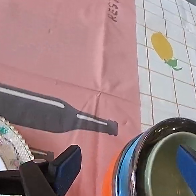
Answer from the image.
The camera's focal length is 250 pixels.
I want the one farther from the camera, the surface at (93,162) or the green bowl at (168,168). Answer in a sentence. Of the surface at (93,162) and the green bowl at (168,168), the one with the larger depth is the surface at (93,162).
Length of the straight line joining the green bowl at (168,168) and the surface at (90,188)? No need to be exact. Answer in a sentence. The 3D distance between the green bowl at (168,168) and the surface at (90,188) comes to 10 centimeters.
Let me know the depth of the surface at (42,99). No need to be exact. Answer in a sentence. Relative to the camera, the surface at (42,99) sits at a depth of 27 centimeters.
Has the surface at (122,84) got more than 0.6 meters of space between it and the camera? no
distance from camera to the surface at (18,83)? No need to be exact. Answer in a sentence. Relative to the camera, the surface at (18,83) sits at a depth of 26 centimeters.
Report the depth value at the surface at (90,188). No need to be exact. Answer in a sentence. The camera is separated from the surface at (90,188) by 24 centimeters.
